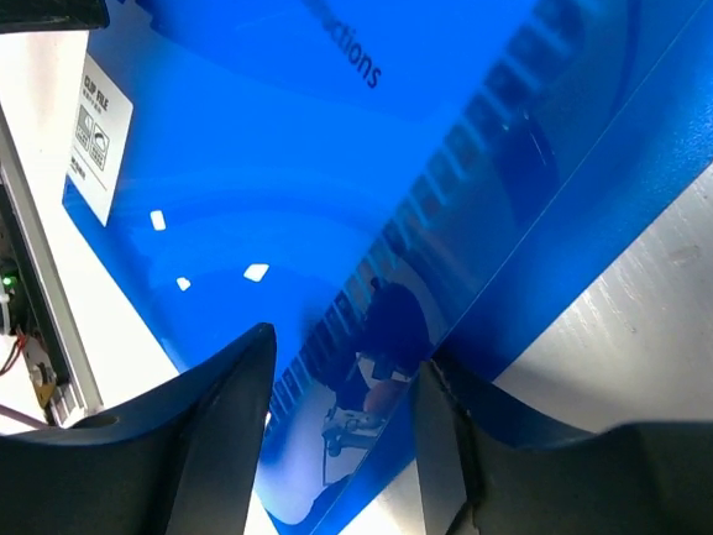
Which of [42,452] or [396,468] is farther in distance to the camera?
[396,468]

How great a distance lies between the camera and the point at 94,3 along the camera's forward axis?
0.587 ft

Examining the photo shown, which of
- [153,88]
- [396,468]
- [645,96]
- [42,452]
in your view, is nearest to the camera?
[42,452]

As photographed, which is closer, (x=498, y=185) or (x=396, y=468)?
(x=498, y=185)

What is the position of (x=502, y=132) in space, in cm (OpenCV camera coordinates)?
(3.2, -3.0, 10.8)

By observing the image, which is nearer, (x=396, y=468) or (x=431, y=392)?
(x=431, y=392)

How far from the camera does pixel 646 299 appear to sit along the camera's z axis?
0.339 feet

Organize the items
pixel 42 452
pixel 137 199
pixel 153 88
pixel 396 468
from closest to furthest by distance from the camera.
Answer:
1. pixel 42 452
2. pixel 396 468
3. pixel 153 88
4. pixel 137 199

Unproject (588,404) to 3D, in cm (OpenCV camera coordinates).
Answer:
(5.6, 3.3, 11.4)

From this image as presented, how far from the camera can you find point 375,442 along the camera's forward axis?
157mm

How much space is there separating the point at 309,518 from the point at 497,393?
5.12 inches

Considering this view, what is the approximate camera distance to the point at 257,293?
18.7 centimetres

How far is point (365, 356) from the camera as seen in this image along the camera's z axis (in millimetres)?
155

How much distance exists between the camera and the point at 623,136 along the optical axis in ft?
0.303

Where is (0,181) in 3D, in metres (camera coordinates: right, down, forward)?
(-0.318, -0.077, 0.433)

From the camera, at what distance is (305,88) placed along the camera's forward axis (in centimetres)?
15.4

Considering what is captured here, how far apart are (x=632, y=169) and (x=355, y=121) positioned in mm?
76

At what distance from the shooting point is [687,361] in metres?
0.099

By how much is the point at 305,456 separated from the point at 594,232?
13.3cm

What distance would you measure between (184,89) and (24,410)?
17.82 inches

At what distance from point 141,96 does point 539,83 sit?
184 mm

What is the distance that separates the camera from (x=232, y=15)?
0.170m

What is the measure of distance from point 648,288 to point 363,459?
0.104 meters
